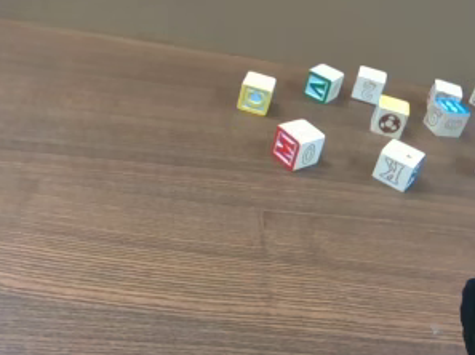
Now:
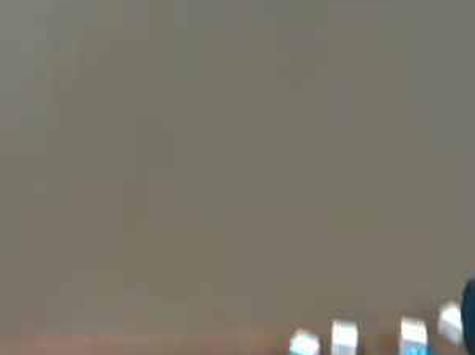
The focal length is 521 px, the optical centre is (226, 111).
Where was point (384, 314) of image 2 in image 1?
[411, 81]
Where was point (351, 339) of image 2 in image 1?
[379, 78]
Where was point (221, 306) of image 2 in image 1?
[236, 25]
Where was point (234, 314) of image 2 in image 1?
[249, 38]
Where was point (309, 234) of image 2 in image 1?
out of view
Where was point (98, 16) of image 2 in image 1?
out of view
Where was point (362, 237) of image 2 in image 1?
out of view
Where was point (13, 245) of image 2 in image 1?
out of view
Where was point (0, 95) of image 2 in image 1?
out of view
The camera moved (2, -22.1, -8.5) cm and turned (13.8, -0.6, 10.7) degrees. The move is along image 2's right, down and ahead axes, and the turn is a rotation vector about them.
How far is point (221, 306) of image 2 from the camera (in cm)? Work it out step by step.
Match in image 1: (236, 25)
Lens distortion: small
Without the rotation = (236, 25) rotated by (-13.8, 0.6, -10.7) degrees = (237, 150)
Parallax in y = 150 − 306 = -156 px
Pixels from centre = 150 − 111 = 39 px
Depth = (focal length × move down − pixels from centre × move ahead) / parallax = (521 × (-22.1) − 39 × (-8.5)) / (-156) = (-11514.1 − (-331.5)) / (-156) = -11182.6 / (-156) = 71.7 cm
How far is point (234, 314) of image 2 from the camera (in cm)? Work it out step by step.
Match in image 1: (249, 38)
Lens distortion: small
Without the rotation = (249, 38) rotated by (-13.8, 0.6, -10.7) degrees = (252, 160)
Parallax in y = 160 − 314 = -154 px
Pixels from centre = 160 − 111 = 49 px
Depth = (focal length × move down − pixels from centre × move ahead) / parallax = (521 × (-22.1) − 49 × (-8.5)) / (-154) = (-11514.1 − (-416.5)) / (-154) = -11097.6 / (-154) = 72.1 cm
